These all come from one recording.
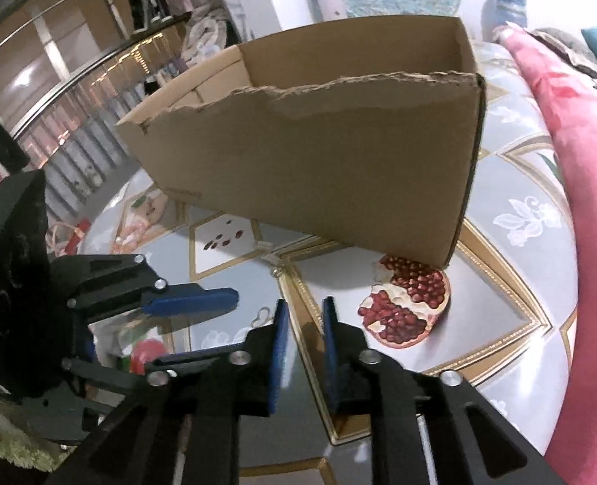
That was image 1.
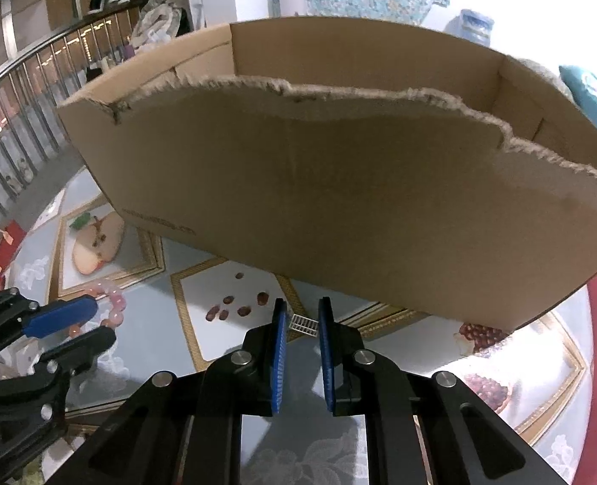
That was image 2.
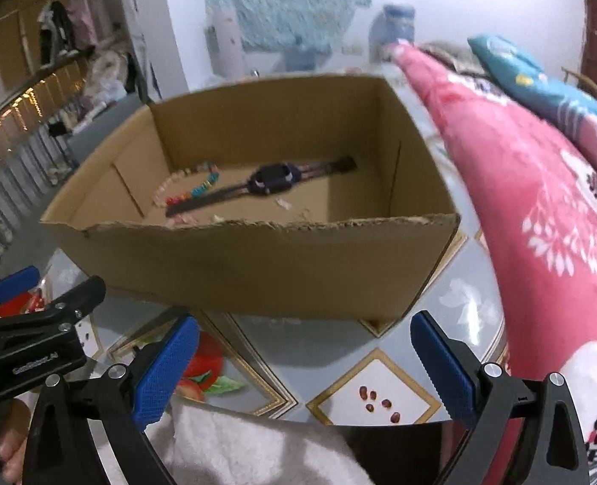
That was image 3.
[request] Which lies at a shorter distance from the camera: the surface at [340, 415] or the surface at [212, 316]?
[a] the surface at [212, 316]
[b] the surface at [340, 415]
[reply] b
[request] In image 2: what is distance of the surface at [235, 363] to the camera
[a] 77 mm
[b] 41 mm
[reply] a
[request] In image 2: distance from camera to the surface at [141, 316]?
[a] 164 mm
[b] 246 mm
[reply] a
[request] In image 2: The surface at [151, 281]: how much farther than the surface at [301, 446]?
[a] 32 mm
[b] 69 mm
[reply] b
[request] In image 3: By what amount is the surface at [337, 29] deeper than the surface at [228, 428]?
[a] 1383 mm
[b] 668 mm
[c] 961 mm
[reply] a
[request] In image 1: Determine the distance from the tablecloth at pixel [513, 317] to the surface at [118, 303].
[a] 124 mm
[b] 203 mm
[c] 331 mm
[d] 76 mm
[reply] b
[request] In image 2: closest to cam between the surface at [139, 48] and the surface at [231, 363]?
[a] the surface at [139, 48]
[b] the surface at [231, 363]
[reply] b
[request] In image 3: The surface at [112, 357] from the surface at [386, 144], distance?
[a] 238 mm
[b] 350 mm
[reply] b
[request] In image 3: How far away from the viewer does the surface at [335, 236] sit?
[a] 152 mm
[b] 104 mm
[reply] b
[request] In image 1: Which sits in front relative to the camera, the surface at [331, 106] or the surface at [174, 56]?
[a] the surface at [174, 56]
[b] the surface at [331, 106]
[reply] b
